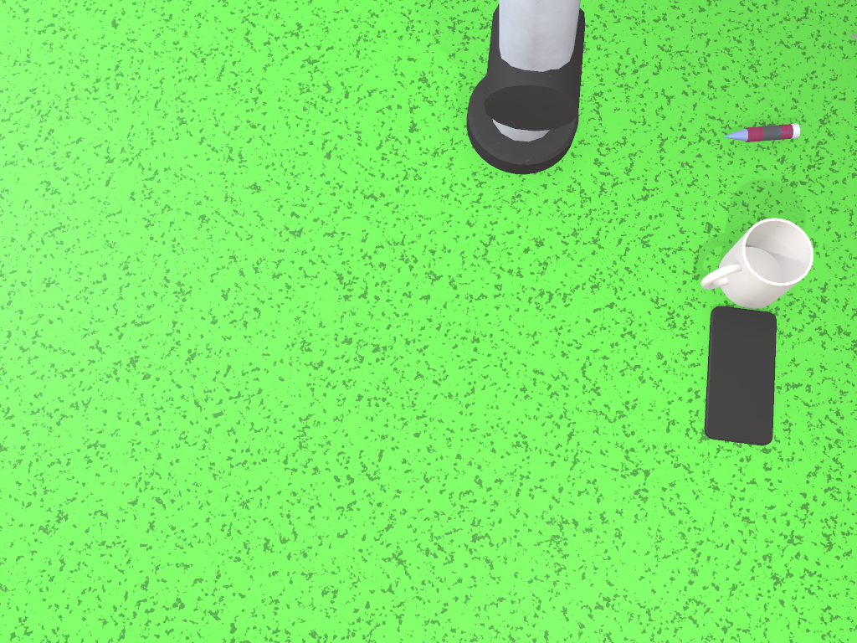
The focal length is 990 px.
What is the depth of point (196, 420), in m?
1.085
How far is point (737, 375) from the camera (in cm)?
110.1
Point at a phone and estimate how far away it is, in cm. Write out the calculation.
Location: (741, 376)
Edge pixels: (738, 442), (745, 309)
Apparent span = sqrt((745 - 738)^2 + (442 - 309)^2) = 133 px
Actual span: about 15.1 cm
Distance = focal length * actual span / apparent span = 990 * 15.1 / 133 = 112.4 cm
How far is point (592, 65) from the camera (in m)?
1.210
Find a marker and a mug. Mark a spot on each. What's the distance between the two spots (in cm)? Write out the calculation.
Marker: pixel (767, 133), depth: about 117.1 cm
Mug: pixel (768, 258), depth: about 114.3 cm
Offset across the image: about 14.9 cm
Depth offset = 117.1 - 114.3 = 2.8 cm
Distance = sqrt(offset across the image^2 + depth offset^2) = sqrt(14.9^2 + 2.8^2) = 15.2 cm
